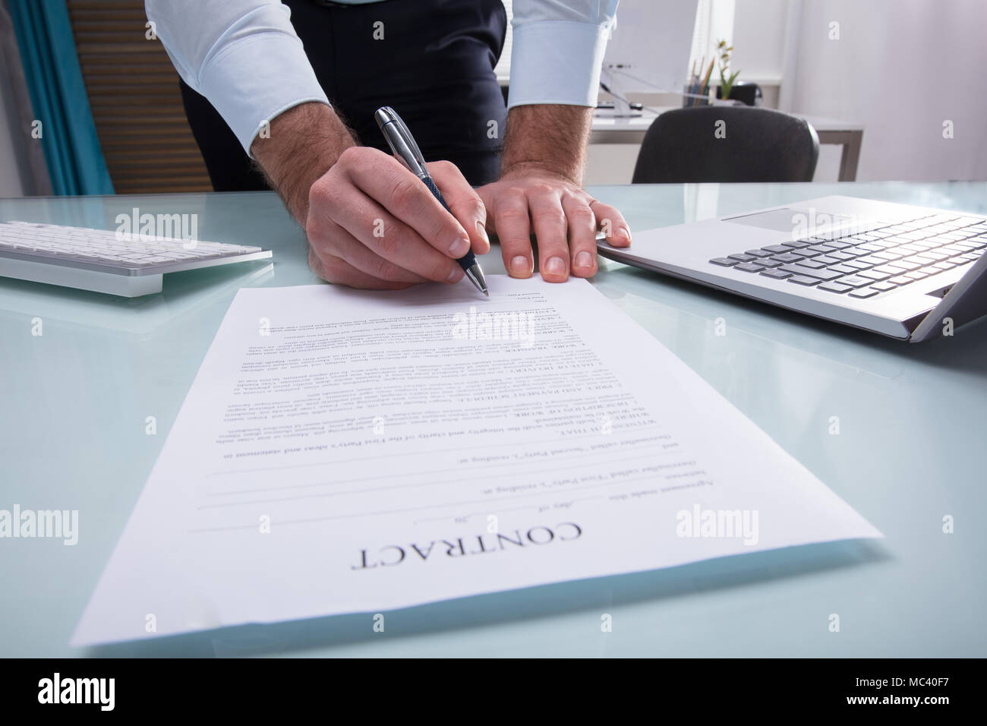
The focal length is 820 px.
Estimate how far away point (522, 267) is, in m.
0.464
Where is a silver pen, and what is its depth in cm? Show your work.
Position in the image: (421, 173)
Edges: (382, 105), (489, 295)
Span in the image = √((489 - 382)² + (295 - 105)²) = 218 px
Actual span ≈ 11.8 cm
Depth = focal length · actual span / span in the image = 820 · 11.8 / 218 = 44.4 cm
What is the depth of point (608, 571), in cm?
23.1
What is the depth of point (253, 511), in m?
0.250
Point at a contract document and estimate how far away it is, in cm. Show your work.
Position in the image: (439, 460)
Edges: (143, 496), (795, 460)
Span in the image = √((795 - 143)² + (496 - 460)²) = 653 px
Actual span ≈ 21.1 cm
Depth = focal length · actual span / span in the image = 820 · 21.1 / 653 = 26.5 cm
